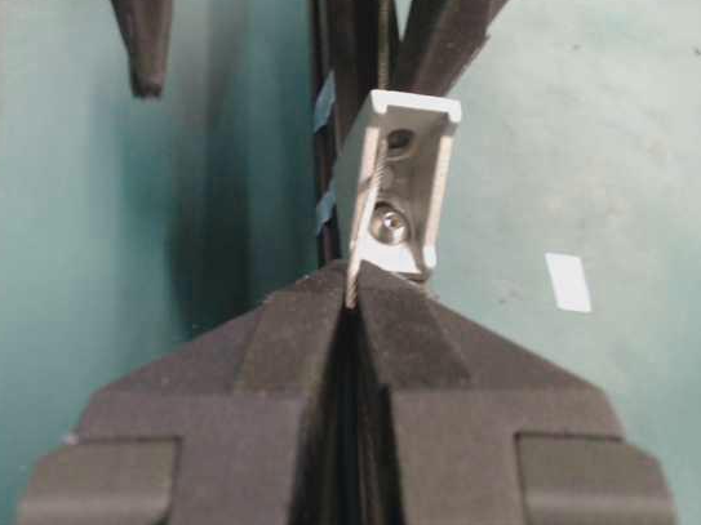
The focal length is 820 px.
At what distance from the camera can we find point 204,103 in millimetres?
229

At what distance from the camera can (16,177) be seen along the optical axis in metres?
0.200

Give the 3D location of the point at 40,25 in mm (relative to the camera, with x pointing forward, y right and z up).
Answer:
(225, -86, 66)

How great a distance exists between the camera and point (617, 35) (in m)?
0.299

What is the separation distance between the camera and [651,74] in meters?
0.293

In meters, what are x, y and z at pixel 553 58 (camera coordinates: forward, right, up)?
(0.282, 0.069, 0.070)

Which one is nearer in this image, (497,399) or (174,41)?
(497,399)

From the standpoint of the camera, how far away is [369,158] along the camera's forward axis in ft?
0.546

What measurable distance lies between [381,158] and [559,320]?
0.188 feet

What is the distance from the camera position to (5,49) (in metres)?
0.218

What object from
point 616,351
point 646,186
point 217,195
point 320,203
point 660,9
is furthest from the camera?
point 660,9

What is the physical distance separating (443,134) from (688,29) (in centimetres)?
19.0

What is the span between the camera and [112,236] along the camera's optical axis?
0.658 ft

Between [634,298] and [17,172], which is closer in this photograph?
[17,172]

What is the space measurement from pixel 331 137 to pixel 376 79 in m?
0.020

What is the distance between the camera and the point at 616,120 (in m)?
0.276

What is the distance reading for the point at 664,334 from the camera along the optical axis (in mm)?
237

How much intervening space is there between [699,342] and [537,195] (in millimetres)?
62

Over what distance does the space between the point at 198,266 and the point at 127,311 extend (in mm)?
66

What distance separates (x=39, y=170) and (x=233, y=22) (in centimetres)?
7.9

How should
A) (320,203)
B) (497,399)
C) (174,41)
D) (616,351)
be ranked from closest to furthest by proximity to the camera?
(497,399) < (616,351) < (320,203) < (174,41)

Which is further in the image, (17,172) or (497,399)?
(17,172)

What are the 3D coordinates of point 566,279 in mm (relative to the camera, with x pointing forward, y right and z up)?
(237, 61, -5)
